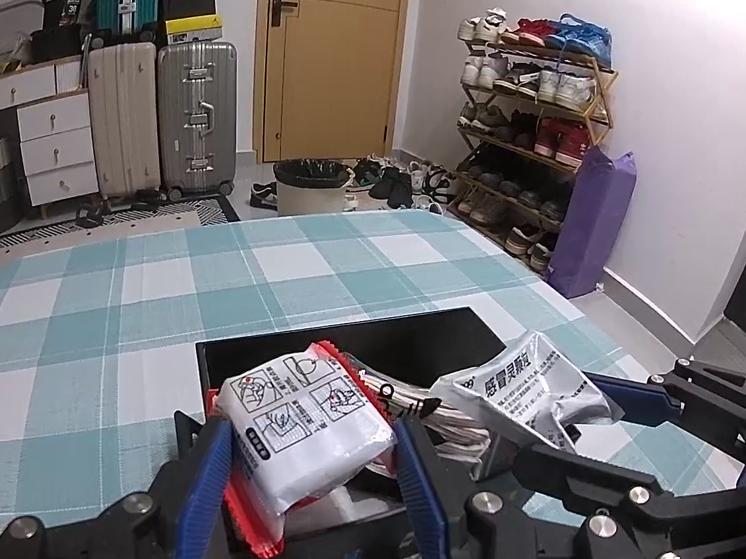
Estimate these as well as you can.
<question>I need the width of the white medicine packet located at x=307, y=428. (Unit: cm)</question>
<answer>I'd put it at 4.3 centimeters.</answer>
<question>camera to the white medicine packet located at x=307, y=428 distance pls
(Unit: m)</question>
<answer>Somewhere near 0.118 meters.</answer>
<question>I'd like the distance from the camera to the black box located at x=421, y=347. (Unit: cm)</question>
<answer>Roughly 26.1 centimeters.</answer>
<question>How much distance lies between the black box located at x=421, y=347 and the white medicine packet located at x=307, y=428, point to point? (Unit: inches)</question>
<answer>Roughly 6.4 inches.</answer>
